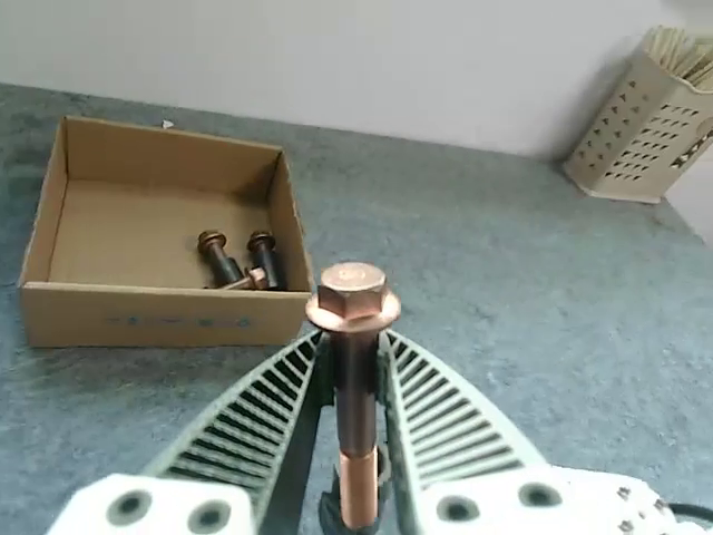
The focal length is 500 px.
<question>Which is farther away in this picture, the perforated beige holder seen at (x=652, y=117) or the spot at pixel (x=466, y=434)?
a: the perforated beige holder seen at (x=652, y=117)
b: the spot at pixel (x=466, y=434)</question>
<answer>a</answer>
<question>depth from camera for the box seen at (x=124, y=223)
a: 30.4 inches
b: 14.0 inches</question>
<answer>b</answer>
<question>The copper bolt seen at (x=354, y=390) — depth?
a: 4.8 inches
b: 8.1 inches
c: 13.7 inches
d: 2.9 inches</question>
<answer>a</answer>
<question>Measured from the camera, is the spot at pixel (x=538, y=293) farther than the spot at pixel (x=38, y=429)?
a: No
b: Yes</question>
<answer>b</answer>
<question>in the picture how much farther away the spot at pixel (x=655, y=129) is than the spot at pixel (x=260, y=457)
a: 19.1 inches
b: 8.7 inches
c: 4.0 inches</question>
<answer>a</answer>
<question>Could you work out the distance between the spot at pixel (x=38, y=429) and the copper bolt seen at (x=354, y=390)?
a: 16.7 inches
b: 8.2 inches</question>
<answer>b</answer>
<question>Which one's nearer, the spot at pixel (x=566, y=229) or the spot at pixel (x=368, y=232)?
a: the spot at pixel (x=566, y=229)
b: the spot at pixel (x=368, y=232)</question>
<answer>b</answer>
